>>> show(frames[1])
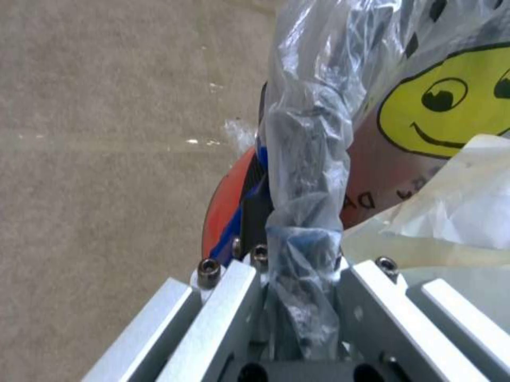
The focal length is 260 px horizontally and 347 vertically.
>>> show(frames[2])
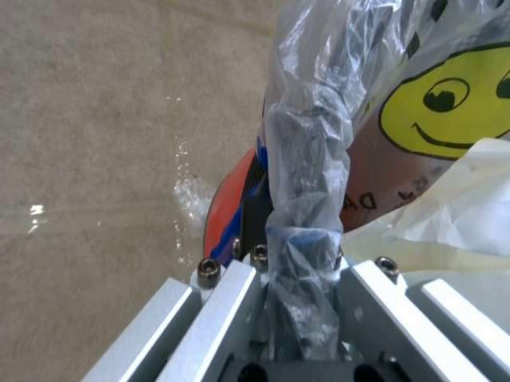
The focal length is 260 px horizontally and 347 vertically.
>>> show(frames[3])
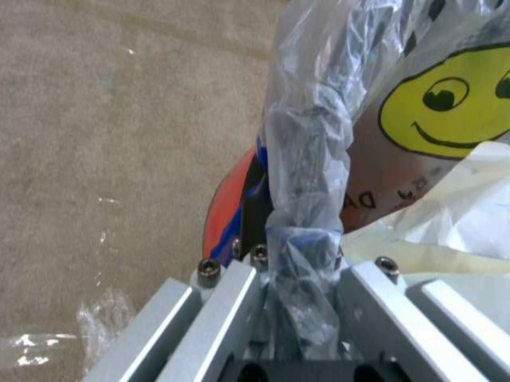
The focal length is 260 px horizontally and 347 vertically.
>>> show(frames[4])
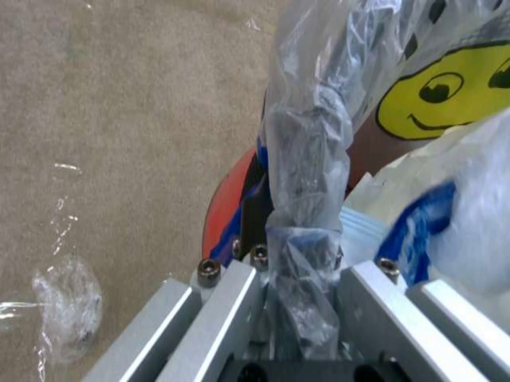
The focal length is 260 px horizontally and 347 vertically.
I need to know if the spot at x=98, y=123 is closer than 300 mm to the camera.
nope
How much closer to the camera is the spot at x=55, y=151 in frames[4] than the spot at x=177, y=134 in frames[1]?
202 mm
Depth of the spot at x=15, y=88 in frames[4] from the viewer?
~458 mm
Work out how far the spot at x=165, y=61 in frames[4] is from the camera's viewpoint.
~614 mm
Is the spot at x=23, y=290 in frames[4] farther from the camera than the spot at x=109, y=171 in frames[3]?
nope
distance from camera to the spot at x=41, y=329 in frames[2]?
~383 mm
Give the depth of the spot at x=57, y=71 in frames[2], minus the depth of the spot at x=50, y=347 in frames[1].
198 mm
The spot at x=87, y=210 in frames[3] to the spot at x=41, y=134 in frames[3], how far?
~149 mm
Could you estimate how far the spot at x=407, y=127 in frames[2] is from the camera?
~188 mm
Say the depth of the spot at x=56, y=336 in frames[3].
~364 mm
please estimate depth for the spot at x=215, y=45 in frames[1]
~874 mm
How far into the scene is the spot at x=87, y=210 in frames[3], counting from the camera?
~447 mm
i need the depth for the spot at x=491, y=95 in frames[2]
~160 mm
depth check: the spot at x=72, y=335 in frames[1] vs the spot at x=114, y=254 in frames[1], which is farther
the spot at x=114, y=254 in frames[1]
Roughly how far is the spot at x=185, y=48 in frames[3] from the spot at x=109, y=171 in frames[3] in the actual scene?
~347 mm
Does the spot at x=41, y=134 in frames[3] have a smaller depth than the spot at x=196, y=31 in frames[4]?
yep
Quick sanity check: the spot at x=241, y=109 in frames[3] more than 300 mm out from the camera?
yep
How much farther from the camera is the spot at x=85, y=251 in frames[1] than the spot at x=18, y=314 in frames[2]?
77 mm
